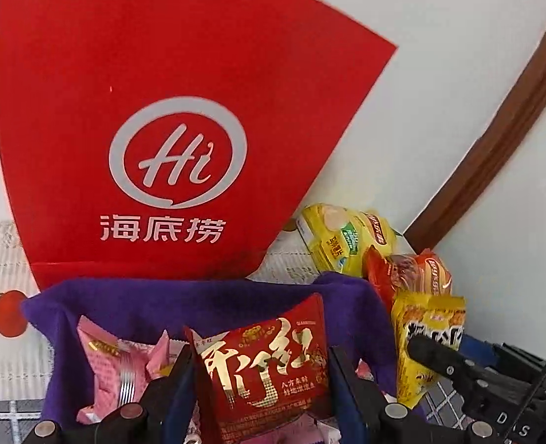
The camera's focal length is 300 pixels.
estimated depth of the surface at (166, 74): 133 mm
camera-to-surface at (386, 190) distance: 522 mm
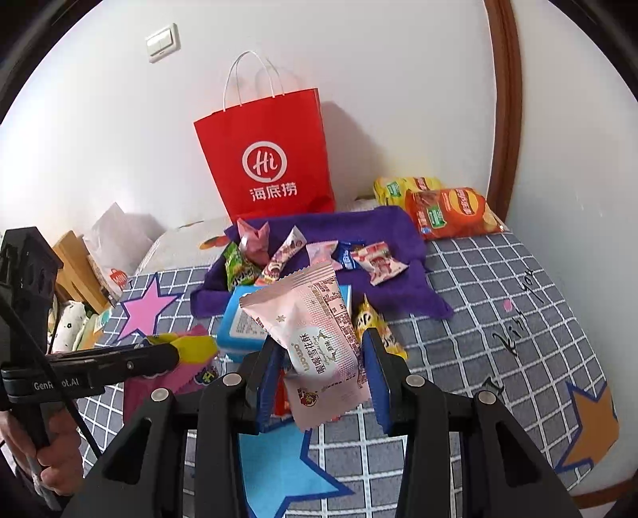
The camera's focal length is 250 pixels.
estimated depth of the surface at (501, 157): 471 mm
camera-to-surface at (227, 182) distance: 437 mm
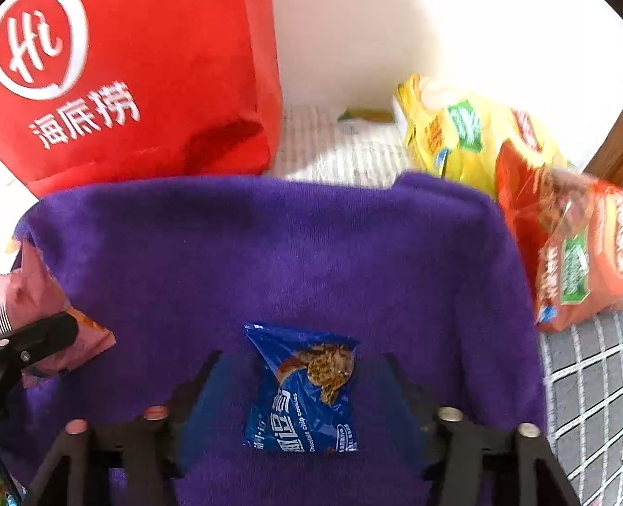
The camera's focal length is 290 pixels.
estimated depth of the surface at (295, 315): 142 mm
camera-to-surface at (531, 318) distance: 110 mm
